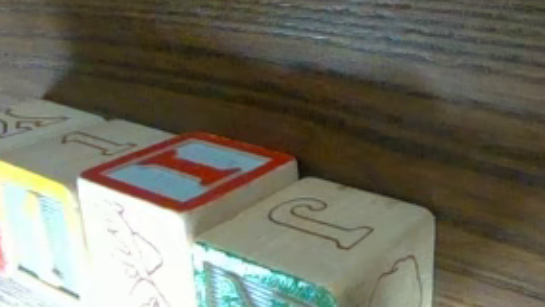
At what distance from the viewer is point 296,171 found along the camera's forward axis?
125 mm

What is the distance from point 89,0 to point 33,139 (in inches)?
1.38

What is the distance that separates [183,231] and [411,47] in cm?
4.9

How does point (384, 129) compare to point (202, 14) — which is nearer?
point (384, 129)

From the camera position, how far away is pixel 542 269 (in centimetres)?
9.9

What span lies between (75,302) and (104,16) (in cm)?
6.5

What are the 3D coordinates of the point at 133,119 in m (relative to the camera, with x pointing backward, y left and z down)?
(-0.160, 0.033, -0.008)

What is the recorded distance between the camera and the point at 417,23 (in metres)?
0.10

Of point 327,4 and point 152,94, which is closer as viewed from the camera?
point 327,4

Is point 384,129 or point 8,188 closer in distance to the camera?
point 384,129

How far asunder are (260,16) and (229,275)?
51mm

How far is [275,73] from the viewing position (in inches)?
4.94

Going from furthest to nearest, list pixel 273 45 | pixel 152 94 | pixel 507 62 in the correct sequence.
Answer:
1. pixel 152 94
2. pixel 273 45
3. pixel 507 62

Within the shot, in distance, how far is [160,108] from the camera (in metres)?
0.15

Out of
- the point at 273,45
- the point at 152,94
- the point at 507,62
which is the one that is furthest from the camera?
the point at 152,94

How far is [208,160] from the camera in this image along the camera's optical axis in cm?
12.6

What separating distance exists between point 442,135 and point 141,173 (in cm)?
5.6

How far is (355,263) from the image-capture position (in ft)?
0.32

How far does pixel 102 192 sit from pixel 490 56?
72 millimetres

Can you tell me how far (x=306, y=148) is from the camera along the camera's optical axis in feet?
0.41

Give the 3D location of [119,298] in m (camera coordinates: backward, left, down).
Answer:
(-0.126, 0.028, 0.027)

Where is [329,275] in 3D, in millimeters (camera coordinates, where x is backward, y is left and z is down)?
(-94, -9, 18)

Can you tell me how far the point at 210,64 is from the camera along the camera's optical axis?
137 millimetres
